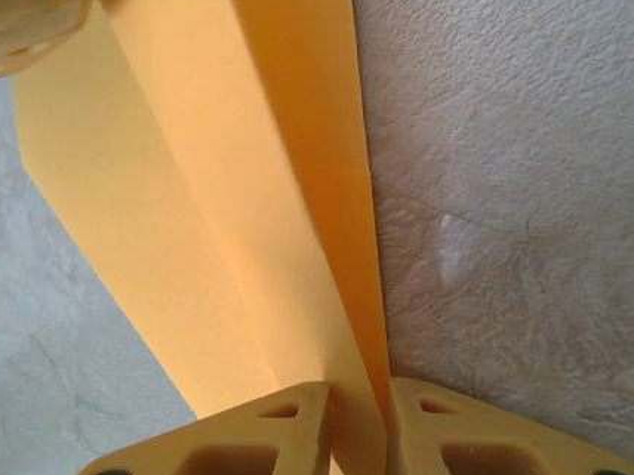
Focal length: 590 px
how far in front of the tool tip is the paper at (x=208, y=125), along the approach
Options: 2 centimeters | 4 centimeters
2 centimeters
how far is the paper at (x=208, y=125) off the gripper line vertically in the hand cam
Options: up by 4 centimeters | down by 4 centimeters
up by 4 centimeters
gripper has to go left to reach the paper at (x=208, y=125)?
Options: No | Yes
Yes
